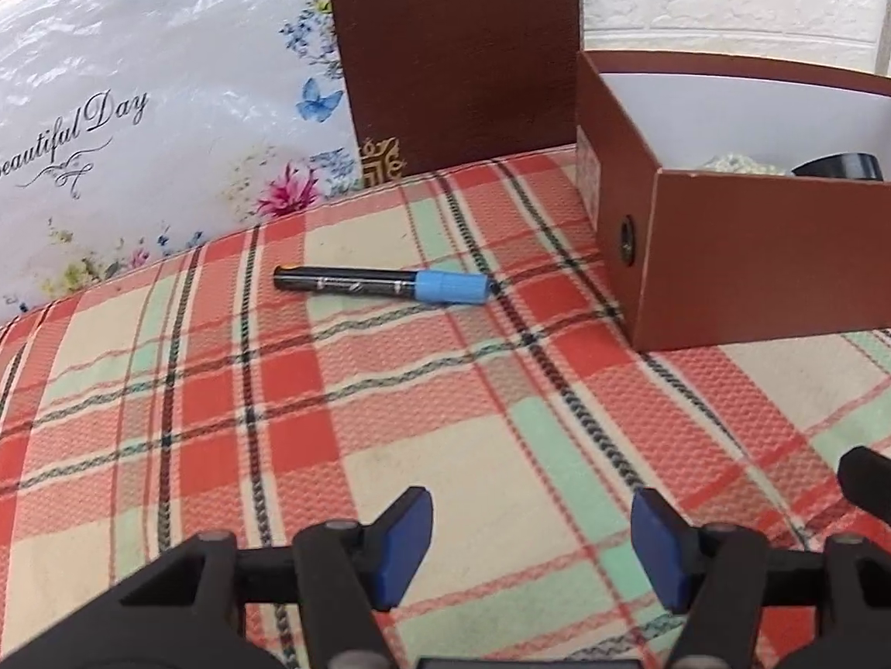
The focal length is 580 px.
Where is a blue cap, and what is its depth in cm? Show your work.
Location: (434, 287)
Edge pixels: (415, 286), (489, 287)
Apparent size = √((489 − 415)² + (287 − 286)²) = 74 px
Real size ≈ 4.2 cm
Depth = focal length × real size ÷ apparent size = 580 × 4.2 ÷ 74 = 32.9 cm
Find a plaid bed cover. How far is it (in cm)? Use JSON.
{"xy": [163, 403], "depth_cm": 26.9}
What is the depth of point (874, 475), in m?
0.149
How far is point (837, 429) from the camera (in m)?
0.246
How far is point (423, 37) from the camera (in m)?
0.391
